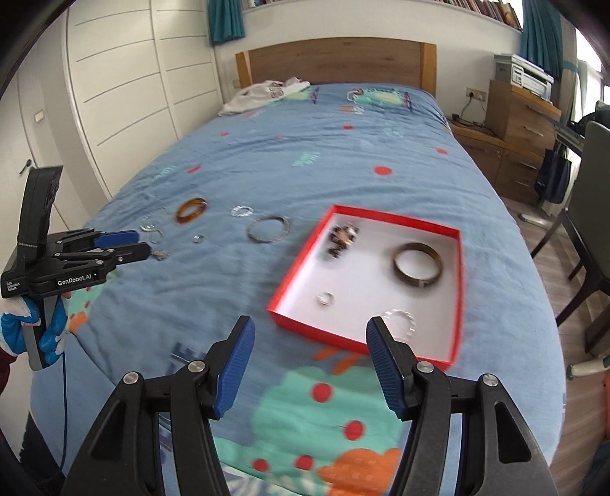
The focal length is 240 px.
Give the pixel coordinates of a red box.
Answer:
(296,263)

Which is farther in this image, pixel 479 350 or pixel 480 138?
pixel 480 138

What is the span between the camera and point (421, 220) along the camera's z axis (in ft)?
1.03

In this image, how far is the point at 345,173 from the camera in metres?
0.51

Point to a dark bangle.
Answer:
[418, 264]

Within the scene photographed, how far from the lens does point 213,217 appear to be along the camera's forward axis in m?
0.43

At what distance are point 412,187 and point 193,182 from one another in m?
0.54

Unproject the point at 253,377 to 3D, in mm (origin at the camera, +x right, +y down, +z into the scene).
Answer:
(-62, 128, 230)

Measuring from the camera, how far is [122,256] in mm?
171

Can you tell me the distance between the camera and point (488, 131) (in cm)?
112.8

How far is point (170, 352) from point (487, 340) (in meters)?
0.40

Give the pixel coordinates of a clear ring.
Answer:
(401, 322)

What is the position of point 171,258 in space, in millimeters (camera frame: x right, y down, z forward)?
(-254, -4, 377)

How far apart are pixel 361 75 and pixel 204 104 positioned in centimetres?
129.1

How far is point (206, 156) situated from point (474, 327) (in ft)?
2.83

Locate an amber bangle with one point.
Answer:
[191,210]

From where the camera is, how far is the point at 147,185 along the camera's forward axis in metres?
0.64

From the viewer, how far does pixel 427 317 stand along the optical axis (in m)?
0.25

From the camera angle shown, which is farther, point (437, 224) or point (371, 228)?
point (371, 228)

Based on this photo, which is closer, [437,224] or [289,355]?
[289,355]

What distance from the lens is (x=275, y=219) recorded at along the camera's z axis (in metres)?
0.41

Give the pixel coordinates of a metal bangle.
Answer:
(268, 229)

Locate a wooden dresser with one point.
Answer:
(522, 126)
